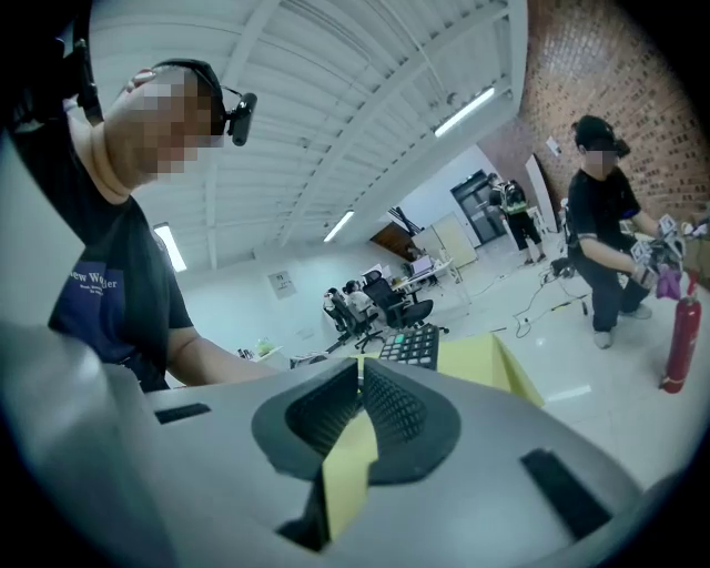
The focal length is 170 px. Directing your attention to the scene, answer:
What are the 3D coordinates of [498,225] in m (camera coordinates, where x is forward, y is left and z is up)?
(5.562, -5.824, 2.261)

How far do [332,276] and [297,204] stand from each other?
2175mm

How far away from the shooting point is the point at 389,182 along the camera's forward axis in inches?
127.00

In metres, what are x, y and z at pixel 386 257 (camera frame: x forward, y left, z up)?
(6.223, -1.080, 0.844)

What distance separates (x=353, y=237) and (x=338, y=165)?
8.934 feet

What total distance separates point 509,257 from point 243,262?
5847mm

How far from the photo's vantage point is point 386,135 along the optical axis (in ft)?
7.021

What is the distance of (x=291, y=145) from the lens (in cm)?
166.1

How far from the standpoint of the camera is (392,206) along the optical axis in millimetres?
4050

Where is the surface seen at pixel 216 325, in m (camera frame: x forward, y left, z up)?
(2.516, 2.617, -0.842)

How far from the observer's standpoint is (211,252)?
233.4 centimetres

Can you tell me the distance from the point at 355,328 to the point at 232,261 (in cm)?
294.9

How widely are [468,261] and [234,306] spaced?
6400 millimetres

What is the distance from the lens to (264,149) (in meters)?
1.510

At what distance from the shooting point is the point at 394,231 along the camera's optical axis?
5639 millimetres

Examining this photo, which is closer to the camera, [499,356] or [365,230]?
[499,356]

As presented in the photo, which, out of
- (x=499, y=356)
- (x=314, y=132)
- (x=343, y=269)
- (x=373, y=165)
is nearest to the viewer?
(x=499, y=356)

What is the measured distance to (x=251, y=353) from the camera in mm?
2626

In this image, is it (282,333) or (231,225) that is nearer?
(231,225)

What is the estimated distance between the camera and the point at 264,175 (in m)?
1.891

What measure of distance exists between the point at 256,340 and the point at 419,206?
7340mm

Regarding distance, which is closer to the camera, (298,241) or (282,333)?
(282,333)

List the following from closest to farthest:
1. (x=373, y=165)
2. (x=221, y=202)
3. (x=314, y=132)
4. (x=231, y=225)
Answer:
(x=314, y=132) < (x=221, y=202) < (x=231, y=225) < (x=373, y=165)
